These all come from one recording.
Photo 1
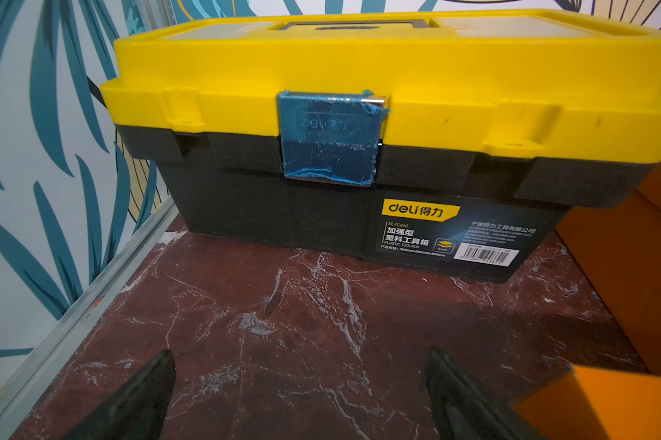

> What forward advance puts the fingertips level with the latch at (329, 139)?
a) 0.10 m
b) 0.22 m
a
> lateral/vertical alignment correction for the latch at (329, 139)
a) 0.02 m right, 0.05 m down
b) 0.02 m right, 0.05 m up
b
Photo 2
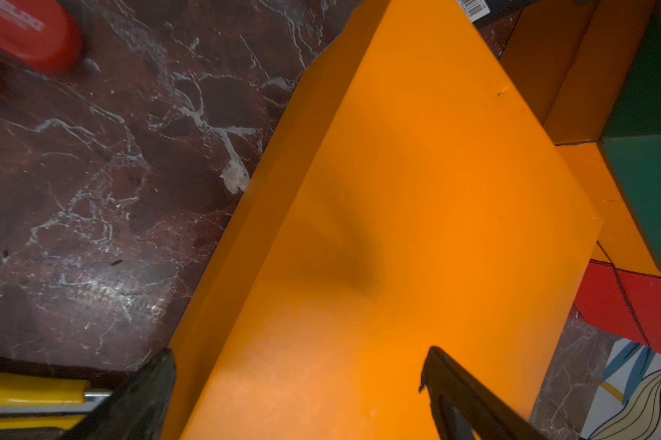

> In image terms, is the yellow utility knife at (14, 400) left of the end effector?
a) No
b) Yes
b
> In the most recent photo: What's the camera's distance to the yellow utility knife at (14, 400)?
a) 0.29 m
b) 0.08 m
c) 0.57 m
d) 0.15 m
d
